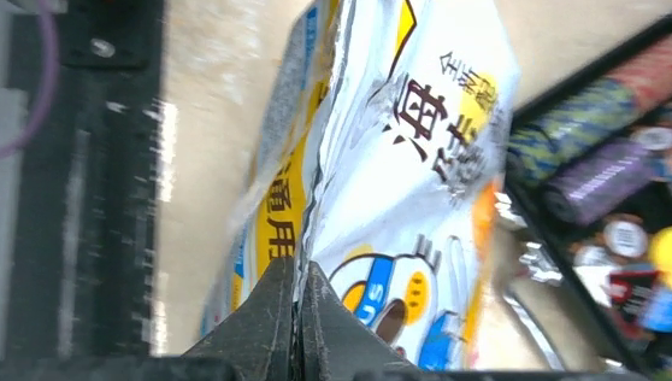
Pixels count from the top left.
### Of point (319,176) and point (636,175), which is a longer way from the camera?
point (636,175)

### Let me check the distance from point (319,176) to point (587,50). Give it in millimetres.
391

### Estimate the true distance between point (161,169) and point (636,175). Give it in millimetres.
350

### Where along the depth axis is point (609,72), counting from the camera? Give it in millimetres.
411

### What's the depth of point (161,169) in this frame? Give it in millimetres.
406

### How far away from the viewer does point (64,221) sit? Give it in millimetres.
387

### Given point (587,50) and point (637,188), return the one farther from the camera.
point (587,50)

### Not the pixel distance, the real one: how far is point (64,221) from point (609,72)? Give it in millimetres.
432

